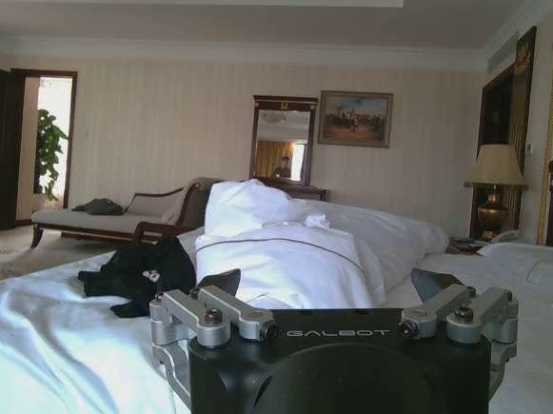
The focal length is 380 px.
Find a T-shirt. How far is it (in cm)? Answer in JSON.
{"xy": [139, 276], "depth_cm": 99.2}
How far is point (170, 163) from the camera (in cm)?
441.6
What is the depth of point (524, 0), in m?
2.880
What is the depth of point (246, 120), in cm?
430.2
